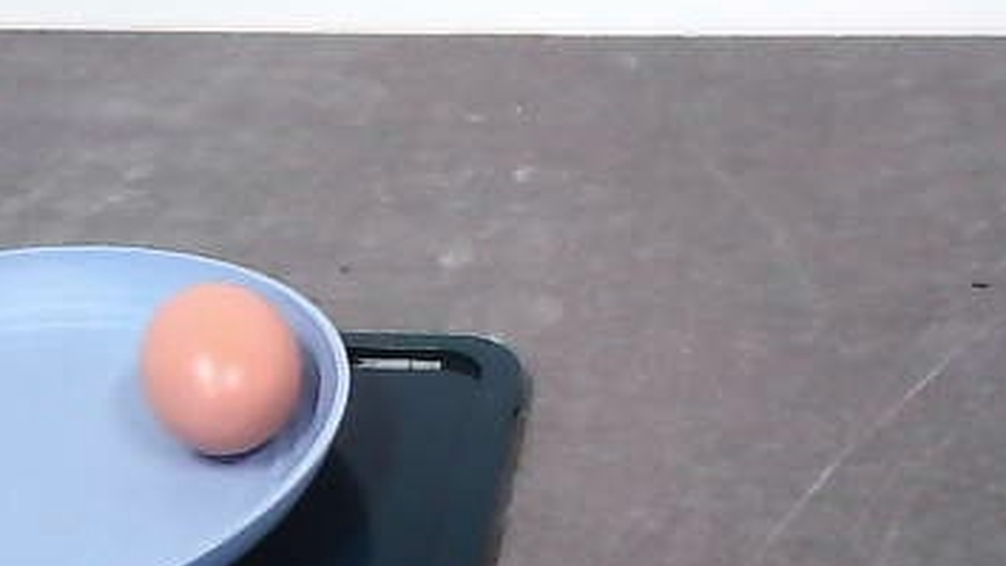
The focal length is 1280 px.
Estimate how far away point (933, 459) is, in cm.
36.6
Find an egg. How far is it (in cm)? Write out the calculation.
Position in the image: (220, 351)
Edge pixels: (161, 307), (282, 427)
Span in the image = √((282 − 161)² + (427 − 307)²) = 170 px
Actual span ≈ 4.7 cm
Depth = focal length × actual span ÷ span in the image = 1280 × 4.7 ÷ 170 = 35.4 cm
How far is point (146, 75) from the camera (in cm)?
66.2
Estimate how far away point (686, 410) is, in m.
0.390
